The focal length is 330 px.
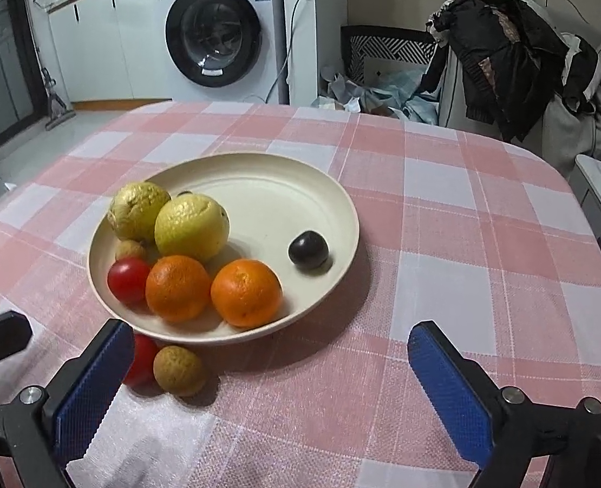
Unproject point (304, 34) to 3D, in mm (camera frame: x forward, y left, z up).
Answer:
(1107, -31, 809)

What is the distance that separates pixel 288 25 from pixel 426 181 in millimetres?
1120

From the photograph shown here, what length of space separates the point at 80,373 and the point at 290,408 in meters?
0.115

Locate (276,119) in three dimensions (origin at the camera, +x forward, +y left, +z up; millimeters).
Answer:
(422, 30, 166)

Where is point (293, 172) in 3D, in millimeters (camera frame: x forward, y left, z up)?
(285, 6, 62)

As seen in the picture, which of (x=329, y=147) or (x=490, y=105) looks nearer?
(x=329, y=147)

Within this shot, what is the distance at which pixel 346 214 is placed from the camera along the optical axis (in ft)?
0.780

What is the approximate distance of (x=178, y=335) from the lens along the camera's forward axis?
18.4cm

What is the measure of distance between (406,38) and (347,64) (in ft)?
1.139

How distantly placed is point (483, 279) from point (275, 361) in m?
0.159

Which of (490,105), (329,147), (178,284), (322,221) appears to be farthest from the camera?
(490,105)

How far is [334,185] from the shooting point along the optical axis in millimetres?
257

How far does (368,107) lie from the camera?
1.293m

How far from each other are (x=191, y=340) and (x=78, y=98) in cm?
251.9

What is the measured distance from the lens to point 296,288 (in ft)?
0.698

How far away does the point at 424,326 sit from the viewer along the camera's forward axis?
11.1 cm

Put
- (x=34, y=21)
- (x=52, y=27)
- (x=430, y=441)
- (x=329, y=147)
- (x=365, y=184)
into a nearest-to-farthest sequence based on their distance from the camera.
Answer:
(x=430, y=441) → (x=365, y=184) → (x=329, y=147) → (x=34, y=21) → (x=52, y=27)

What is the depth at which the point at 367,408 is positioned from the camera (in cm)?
15.8

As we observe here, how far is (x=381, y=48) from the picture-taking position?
1.458 metres

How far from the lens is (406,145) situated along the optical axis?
1.201ft

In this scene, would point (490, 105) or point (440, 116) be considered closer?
point (490, 105)

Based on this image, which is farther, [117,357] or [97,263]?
[97,263]

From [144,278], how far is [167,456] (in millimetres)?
107
